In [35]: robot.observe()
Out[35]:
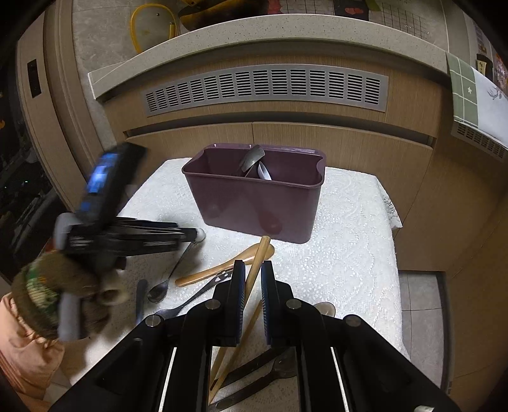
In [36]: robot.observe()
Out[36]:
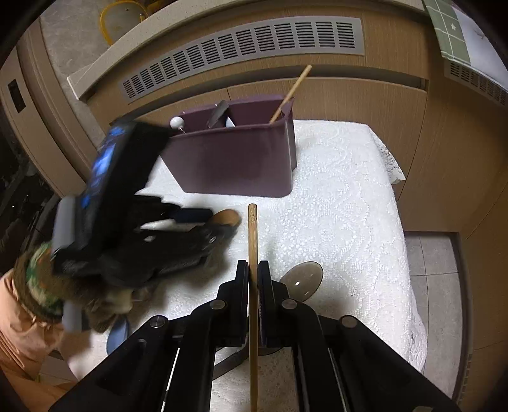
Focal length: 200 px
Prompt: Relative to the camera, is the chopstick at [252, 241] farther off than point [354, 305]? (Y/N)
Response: N

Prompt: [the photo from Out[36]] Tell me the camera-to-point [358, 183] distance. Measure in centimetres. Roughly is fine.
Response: Roughly 23 centimetres from the viewpoint.

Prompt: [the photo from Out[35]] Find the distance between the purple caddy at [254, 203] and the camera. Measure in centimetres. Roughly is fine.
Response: Around 24 centimetres.

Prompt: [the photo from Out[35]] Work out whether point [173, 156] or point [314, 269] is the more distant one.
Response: The farther one is point [173, 156].

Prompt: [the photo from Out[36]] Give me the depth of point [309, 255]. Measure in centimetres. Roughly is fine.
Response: Roughly 19 centimetres from the viewpoint.

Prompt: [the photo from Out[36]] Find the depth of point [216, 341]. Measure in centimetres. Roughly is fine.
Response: About 6 centimetres from the camera.

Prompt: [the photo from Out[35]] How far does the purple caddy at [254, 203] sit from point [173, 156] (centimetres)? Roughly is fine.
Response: 40 centimetres

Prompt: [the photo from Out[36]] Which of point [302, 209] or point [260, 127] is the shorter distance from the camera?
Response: Closer: point [260, 127]

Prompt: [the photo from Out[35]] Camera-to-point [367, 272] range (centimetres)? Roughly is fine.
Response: It's 22 centimetres away.

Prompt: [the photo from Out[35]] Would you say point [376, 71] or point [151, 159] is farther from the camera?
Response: Point [151, 159].

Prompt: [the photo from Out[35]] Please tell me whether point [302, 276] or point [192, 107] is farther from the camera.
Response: Point [192, 107] is further away.

